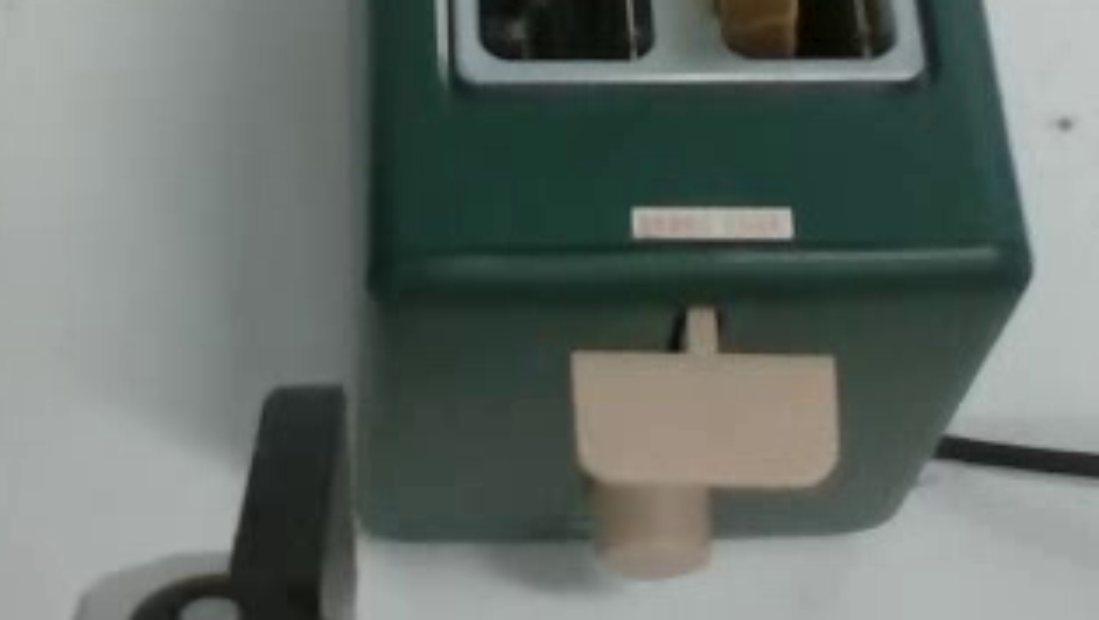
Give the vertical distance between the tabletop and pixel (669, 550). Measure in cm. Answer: 5.6 cm
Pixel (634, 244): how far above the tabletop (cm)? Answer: 15.8 cm
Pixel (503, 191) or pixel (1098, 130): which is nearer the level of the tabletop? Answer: pixel (1098, 130)
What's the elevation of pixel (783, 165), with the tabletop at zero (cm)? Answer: 15.9 cm
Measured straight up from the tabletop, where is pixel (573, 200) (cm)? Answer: 15.8 cm
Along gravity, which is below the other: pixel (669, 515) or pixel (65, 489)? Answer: pixel (65, 489)
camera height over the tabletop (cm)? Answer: 50.2 cm
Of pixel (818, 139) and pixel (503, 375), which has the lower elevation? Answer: pixel (503, 375)
